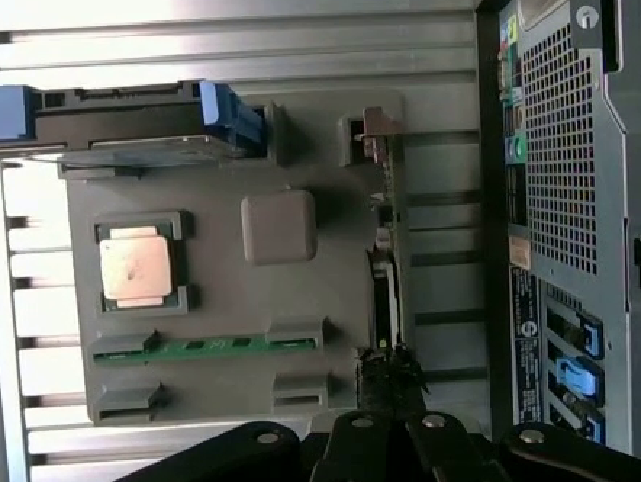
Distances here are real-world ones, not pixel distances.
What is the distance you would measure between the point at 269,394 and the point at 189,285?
0.09 metres

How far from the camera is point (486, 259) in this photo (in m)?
0.36

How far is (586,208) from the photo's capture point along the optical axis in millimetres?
239

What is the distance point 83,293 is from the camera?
383mm

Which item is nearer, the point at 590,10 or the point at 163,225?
the point at 590,10

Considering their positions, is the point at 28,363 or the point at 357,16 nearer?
the point at 357,16

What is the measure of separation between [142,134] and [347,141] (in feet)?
0.47

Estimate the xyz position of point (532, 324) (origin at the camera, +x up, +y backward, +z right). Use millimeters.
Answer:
(-53, -361, 136)

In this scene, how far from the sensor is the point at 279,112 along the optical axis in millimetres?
353

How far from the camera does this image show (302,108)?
14.44 inches

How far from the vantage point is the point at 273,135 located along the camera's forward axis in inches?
13.04

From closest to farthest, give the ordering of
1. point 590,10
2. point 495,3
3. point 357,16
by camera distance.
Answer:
point 590,10, point 495,3, point 357,16

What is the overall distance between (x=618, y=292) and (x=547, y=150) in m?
0.09

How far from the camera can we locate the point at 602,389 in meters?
0.23

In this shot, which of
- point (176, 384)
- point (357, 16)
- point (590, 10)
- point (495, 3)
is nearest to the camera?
point (590, 10)

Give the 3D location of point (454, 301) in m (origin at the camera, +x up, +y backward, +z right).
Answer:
(-0.040, -0.379, 0.090)

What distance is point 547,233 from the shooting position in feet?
0.95

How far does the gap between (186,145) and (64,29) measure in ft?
0.64

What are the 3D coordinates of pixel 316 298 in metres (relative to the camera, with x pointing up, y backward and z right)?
(-0.037, -0.378, -0.002)

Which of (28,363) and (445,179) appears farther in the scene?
(28,363)

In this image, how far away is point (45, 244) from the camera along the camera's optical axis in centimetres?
38.8

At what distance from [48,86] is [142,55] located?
0.220 ft

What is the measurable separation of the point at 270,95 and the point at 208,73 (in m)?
0.04
